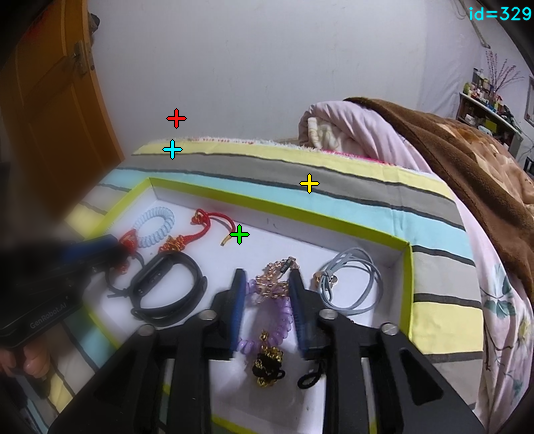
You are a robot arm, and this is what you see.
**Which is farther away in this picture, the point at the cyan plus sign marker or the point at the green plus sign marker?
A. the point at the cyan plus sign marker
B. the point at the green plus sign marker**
A.

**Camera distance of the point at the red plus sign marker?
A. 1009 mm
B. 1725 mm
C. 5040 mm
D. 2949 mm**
A.

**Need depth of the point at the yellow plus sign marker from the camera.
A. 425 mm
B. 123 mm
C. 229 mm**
C.

